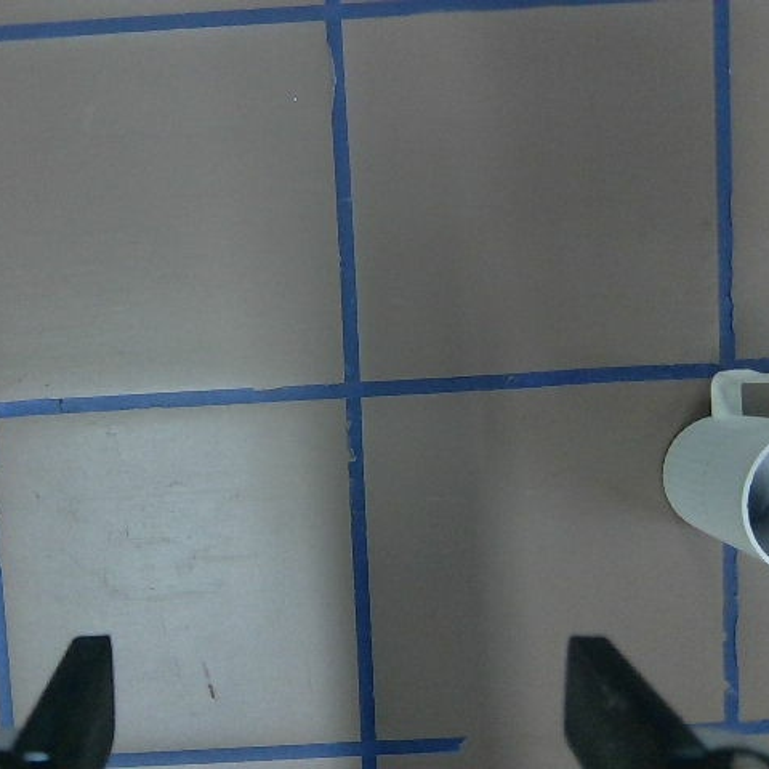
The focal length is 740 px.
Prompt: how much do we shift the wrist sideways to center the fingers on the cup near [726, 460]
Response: 23.4 centimetres right.

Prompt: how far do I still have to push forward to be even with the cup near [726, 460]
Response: 25.2 centimetres.

